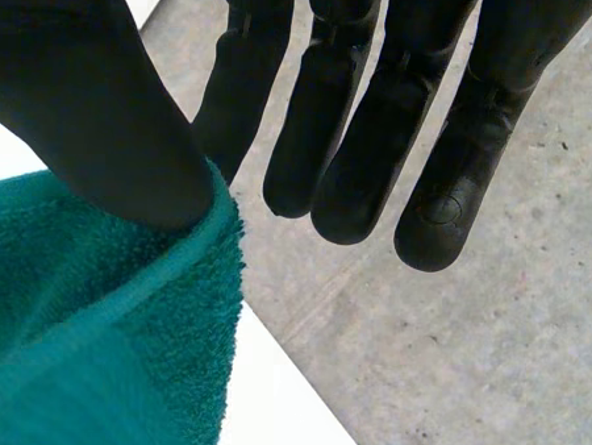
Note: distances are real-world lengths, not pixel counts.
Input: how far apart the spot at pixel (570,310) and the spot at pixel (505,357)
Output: approx. 0.086 m
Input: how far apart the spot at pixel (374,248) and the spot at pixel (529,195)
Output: approx. 0.193 m
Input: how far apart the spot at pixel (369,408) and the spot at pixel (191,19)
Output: approx. 0.674 m
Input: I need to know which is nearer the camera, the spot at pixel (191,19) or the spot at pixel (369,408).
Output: the spot at pixel (369,408)
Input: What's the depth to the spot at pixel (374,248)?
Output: approx. 0.684 m
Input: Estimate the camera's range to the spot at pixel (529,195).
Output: approx. 0.609 m
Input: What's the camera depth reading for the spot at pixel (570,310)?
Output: approx. 0.575 m
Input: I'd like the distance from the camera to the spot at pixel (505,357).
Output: approx. 0.596 m
